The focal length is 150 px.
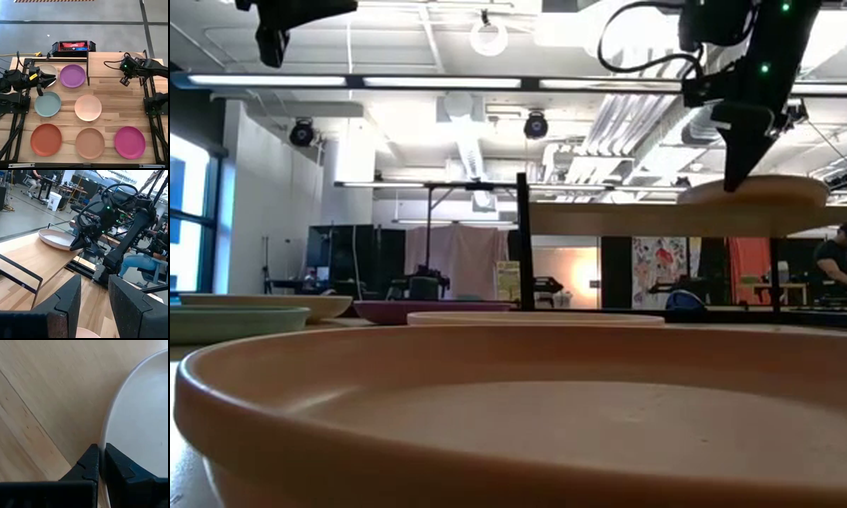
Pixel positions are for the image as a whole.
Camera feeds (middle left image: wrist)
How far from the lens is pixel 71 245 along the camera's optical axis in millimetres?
567

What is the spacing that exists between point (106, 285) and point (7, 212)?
3.92 meters

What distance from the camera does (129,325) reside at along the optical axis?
7.2 centimetres

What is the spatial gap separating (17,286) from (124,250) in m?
0.47

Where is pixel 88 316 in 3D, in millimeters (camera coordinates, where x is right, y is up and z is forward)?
(18, -224, 537)

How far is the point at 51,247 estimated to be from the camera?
57.3 cm

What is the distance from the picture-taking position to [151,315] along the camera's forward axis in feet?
0.18

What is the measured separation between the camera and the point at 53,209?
5266 millimetres

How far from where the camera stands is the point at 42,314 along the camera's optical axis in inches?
1.37

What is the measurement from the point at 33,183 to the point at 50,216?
141.2 cm

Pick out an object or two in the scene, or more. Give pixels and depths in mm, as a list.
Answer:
- table [49,257]: 494 mm

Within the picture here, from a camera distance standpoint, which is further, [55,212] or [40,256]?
[55,212]

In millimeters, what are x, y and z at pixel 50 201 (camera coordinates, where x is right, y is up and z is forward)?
(-1136, 1764, 5075)

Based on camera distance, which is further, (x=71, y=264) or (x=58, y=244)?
(x=71, y=264)

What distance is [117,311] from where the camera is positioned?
8.6 centimetres

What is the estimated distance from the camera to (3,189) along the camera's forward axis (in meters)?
3.49

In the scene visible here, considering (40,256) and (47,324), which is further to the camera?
(40,256)

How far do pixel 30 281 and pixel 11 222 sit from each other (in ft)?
11.38
